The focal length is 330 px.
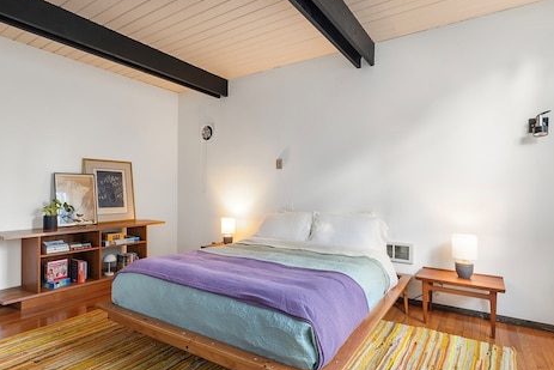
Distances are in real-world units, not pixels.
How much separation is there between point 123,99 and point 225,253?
9.06ft

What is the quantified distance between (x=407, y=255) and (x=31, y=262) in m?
3.78

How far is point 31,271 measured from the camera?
3018 millimetres

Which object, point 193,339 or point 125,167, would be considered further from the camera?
point 125,167

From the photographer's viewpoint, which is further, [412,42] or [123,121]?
[123,121]

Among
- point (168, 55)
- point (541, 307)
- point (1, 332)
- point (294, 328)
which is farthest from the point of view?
point (168, 55)

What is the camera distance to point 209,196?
4769 mm

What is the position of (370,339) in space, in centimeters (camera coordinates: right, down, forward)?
(73, 123, 265)

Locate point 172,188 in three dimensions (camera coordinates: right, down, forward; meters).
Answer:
(-1.67, 0.06, 5.02)

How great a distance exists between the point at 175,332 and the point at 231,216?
2.61m

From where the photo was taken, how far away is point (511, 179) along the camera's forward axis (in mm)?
3038

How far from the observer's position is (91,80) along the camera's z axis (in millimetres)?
3854

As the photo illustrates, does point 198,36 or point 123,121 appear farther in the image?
point 123,121

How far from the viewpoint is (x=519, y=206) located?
3.01 m

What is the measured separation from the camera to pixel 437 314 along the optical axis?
3.22 m

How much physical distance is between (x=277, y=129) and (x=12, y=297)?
11.0 ft

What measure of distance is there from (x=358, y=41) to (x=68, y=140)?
3341mm

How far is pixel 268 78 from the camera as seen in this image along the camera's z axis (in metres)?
4.31

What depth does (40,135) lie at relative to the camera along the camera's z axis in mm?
3357

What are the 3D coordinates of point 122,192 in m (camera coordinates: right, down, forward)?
(-2.08, 0.10, 4.18)

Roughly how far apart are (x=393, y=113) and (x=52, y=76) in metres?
3.77

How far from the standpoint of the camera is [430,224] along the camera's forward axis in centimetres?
335

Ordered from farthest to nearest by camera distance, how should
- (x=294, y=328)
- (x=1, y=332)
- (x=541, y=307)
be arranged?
(x=541, y=307)
(x=1, y=332)
(x=294, y=328)
